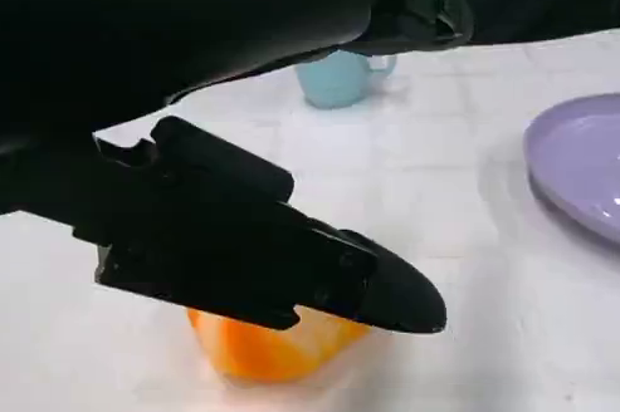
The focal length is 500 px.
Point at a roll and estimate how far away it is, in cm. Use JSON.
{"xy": [272, 344], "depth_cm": 22.2}
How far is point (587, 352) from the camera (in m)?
0.24
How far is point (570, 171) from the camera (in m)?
0.36
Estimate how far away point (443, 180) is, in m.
0.38
